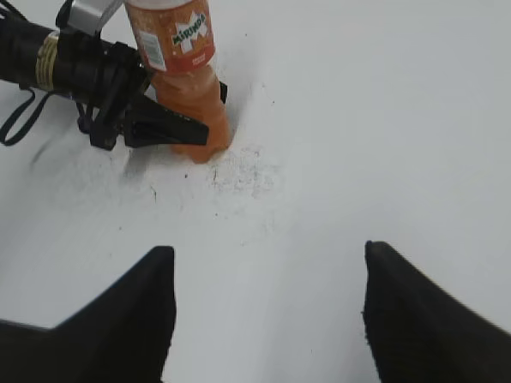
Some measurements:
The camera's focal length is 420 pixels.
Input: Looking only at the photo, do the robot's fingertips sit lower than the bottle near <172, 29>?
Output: Yes.
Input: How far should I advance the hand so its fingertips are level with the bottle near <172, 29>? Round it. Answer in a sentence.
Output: Along where the gripper points, the separation between its tips and the bottle near <172, 29> is 21 cm.
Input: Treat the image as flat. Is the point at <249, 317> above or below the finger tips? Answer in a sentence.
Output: In the image, the point at <249, 317> is below the finger tips.
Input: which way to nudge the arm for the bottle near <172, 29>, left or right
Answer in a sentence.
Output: The lateral correction needed for the bottle near <172, 29> is to the left.
